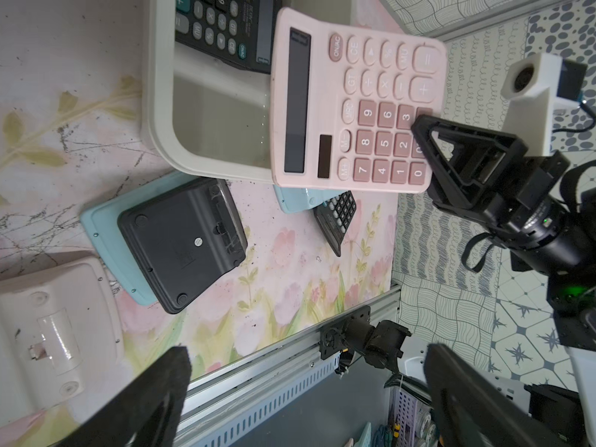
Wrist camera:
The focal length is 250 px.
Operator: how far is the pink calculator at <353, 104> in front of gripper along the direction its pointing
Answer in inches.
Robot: 6.2 inches.
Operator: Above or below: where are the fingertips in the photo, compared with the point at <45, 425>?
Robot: Above.
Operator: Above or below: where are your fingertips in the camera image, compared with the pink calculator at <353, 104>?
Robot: Below.
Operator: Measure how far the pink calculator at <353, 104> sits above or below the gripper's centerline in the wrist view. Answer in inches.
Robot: Up: 2.9 inches.
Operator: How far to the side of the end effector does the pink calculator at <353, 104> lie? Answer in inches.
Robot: Right: 1.5 inches.
